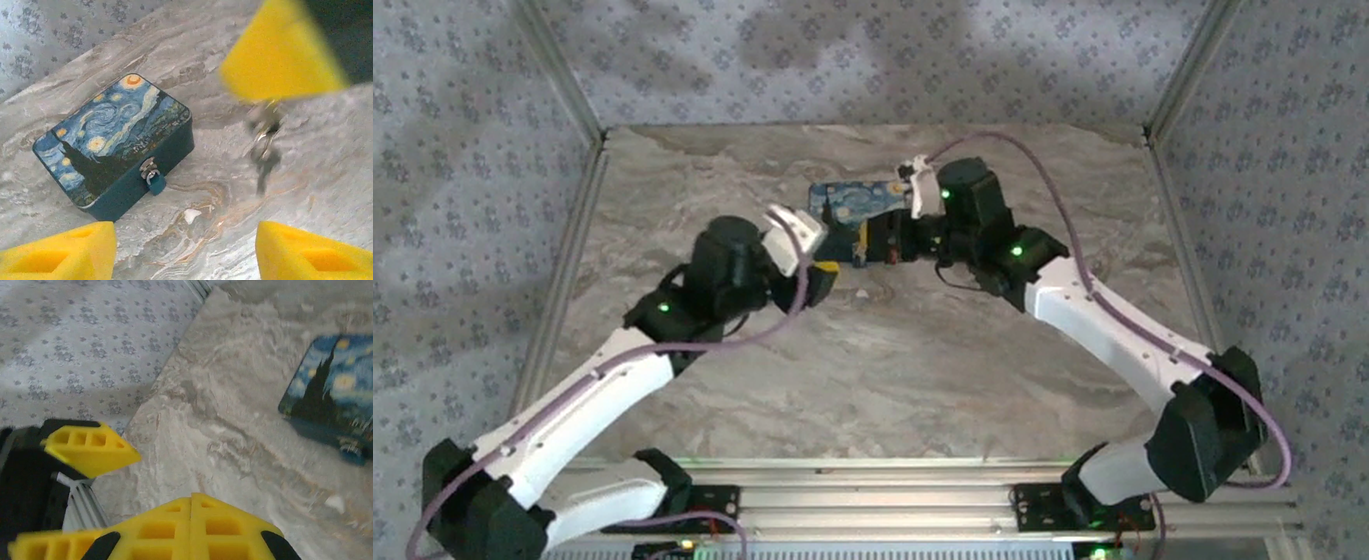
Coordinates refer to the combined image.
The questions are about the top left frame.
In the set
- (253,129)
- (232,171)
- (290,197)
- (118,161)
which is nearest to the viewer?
(118,161)

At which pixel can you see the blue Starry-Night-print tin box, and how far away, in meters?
(111, 143), 0.316 meters

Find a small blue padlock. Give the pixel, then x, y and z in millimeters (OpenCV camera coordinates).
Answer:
[155, 182], at (-39, 55, 337)

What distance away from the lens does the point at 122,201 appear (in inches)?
12.64

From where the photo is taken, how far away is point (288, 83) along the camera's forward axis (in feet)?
0.27

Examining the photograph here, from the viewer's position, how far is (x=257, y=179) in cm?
35.2

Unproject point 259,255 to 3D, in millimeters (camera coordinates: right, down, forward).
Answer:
(25, 39, 90)

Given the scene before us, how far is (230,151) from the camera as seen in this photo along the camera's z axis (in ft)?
1.25

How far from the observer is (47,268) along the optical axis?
7.2 cm

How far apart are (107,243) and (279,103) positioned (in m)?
0.39

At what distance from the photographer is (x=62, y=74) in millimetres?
518

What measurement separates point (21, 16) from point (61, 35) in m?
0.07

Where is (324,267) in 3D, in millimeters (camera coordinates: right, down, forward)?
(38, 35, 73)

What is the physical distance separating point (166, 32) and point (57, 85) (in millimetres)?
251

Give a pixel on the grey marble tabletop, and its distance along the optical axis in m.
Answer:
[339,143], 0.369 m

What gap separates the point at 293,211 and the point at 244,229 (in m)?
0.07

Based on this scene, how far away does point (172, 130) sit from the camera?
31.9 cm

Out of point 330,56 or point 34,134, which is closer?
point 330,56

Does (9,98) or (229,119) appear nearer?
(229,119)

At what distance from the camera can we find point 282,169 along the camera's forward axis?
0.36 m
